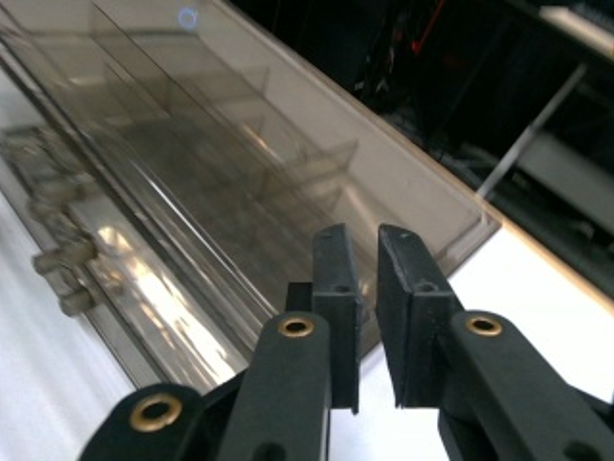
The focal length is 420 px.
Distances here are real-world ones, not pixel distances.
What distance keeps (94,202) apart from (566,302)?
1.167 ft

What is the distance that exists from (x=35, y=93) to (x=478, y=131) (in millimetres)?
2136

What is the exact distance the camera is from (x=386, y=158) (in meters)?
0.207

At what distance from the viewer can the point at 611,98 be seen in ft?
4.780

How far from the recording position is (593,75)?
1395 mm

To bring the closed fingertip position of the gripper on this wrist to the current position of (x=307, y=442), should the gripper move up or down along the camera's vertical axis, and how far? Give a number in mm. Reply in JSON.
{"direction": "down", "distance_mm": 17}

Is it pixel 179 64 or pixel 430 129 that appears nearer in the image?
pixel 179 64

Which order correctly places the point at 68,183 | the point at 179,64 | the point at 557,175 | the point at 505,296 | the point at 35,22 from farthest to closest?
the point at 557,175 > the point at 505,296 > the point at 179,64 > the point at 35,22 > the point at 68,183

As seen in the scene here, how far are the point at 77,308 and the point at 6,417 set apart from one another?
0.046m

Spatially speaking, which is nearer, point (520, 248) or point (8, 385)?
point (8, 385)

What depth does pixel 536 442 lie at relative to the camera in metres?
0.044

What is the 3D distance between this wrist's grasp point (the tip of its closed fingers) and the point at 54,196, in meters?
0.099

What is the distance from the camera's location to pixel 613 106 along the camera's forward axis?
1477mm

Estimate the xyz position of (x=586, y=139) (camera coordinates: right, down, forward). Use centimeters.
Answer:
(111.2, -36.4, 159.8)

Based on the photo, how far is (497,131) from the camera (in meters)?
1.949

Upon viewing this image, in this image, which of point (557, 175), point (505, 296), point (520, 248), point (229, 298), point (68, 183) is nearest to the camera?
point (229, 298)

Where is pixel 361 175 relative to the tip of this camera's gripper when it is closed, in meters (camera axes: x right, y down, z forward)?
(0.014, -0.035, 0.105)

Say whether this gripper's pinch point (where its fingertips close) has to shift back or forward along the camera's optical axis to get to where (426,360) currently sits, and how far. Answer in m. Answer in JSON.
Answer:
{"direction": "back", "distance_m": 0.036}

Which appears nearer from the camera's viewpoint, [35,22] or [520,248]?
[35,22]

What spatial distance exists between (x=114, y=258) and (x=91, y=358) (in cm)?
7.1

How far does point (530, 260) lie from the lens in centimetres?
36.2

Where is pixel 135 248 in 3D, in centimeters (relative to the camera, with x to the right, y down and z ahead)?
(-4.9, 0.5, 12.3)

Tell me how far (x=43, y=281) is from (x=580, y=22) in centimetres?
135.8

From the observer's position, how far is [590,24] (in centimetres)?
111.8

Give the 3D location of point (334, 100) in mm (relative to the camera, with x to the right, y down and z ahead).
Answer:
(15, -69, 220)

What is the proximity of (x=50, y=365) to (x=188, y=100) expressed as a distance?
137 mm

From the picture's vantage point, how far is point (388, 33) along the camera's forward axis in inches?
60.58
